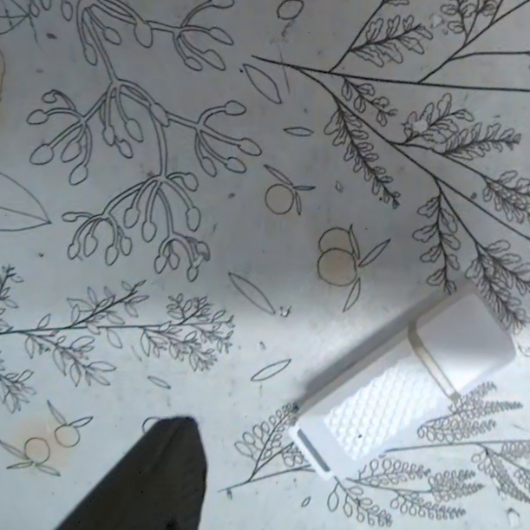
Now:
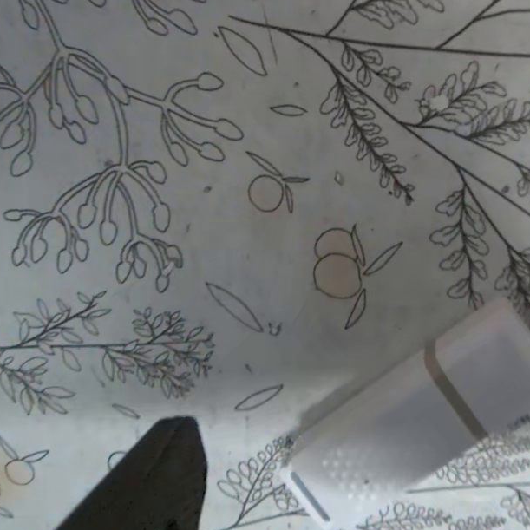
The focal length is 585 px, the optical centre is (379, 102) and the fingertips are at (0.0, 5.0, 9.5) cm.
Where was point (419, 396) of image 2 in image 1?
[404, 367]
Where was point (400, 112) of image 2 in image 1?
[388, 133]
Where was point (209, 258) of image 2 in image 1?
[231, 252]
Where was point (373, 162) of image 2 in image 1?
[367, 174]
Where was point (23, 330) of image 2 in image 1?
[75, 314]
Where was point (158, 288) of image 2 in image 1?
[189, 277]
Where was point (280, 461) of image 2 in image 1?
[288, 423]
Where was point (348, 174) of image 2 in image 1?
[346, 183]
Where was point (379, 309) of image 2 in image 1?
[370, 294]
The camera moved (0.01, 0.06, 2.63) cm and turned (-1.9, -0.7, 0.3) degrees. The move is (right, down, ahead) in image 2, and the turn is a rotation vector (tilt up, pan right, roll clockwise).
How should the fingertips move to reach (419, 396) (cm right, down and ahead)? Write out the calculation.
Match in image 1: (404, 367)
Lens distortion: small
Corrected for the turn = (404, 367) rotated by (1.9, 0.7, -0.3) degrees = (412, 344)
Disparity in y = 344 − 396 = -52 px
Pixels from centre = 344 − 102 = 242 px
Depth = (focal length × move down − pixels from centre × move ahead) ÷ disparity = (585 × 0.06 − 242 × 2.63) ÷ (-52) = (35.1 − 636.46) ÷ (-52) = -601.36 ÷ (-52) = 11.6 cm
Right of the camera ≈ 0.8 cm
Down from the camera ≈ 5.5 cm
Offset = (right, down, depth) − fingertips = (0.8, 5.5, 11.6) − (0.0, 5.0, 9.5) = (0.8, 0.5, 2.1) cm
Between the fingers? no
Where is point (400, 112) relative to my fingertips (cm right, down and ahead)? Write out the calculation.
Match in image 1: (388, 133)
Lens distortion: small
Corrected for the turn = (388, 133) rotated by (1.9, 0.7, -0.3) degrees = (395, 114)
Disparity in x = 395 − 400 = -5 px, too small to triangulate
Depth by eye ≈ 10.8 cm
Right of the camera = (x − centre x) × depth ÷ focal length = (400 − 379) × 10.8 ÷ 585 = 0.4 cm
Down from the camera = (y − centre y) × depth ÷ focal length = (112 − 102) × 10.8 ÷ 585 = 0.2 cm
Offset = (right, down, depth) − fingertips = (0.4, 0.2, 10.8) − (0.0, 5.0, 9.5) = (0.4, -4.8, 1.3) cm
Between the fingers? no
